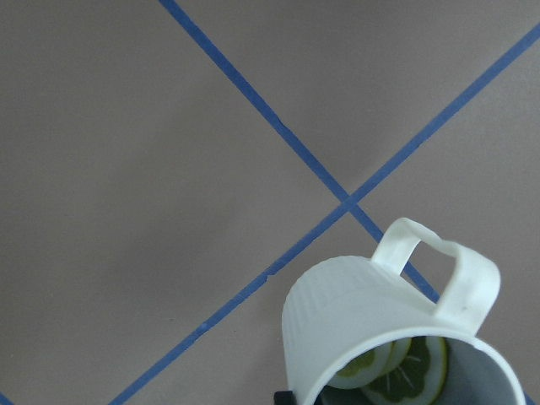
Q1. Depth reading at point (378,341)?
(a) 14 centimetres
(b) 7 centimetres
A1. a

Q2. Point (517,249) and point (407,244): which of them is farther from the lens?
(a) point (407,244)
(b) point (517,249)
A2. b

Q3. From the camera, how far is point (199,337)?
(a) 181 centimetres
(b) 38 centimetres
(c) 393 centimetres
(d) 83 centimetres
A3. b

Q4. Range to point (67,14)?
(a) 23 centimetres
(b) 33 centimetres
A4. b

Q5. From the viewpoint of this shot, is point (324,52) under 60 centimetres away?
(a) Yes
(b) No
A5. a

